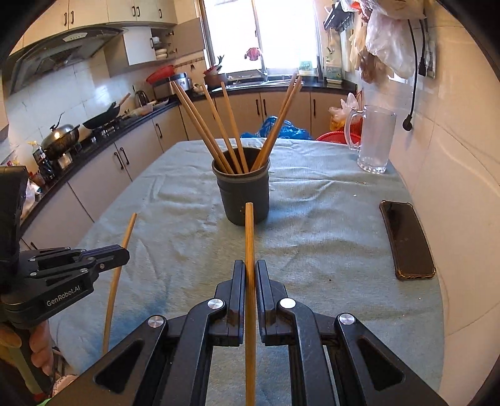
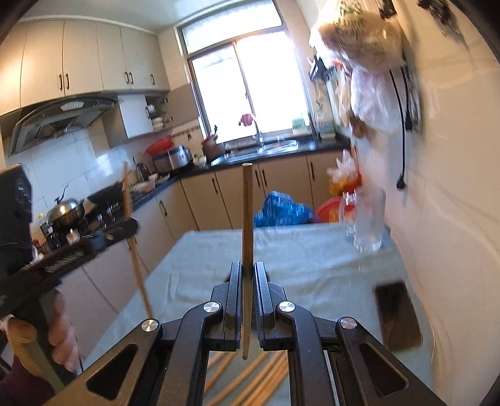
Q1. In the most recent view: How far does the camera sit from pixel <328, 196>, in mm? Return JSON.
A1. {"answer_mm": 1457}

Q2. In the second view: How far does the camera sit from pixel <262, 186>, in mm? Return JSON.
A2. {"answer_mm": 1555}

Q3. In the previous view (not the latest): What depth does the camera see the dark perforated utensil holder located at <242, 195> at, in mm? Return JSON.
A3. {"answer_mm": 264}

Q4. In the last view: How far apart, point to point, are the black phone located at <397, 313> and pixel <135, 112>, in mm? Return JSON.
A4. {"answer_mm": 2075}

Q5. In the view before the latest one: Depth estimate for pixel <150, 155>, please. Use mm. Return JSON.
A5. {"answer_mm": 1237}

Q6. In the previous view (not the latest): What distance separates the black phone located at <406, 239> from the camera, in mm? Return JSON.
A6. {"answer_mm": 228}

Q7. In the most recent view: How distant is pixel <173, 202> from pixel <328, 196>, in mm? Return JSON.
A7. {"answer_mm": 1253}

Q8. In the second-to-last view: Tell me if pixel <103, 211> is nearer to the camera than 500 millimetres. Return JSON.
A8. {"answer": false}

